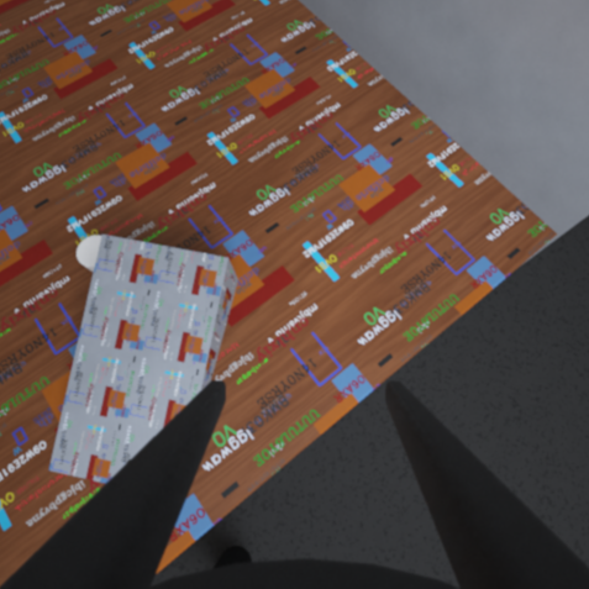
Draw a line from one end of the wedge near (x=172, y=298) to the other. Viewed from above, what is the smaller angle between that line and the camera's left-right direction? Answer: 78 deg.
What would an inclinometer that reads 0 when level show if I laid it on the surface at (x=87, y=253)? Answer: 0 deg.
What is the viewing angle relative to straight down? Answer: 19 deg.
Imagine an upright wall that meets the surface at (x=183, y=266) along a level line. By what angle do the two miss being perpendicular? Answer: 15 deg.
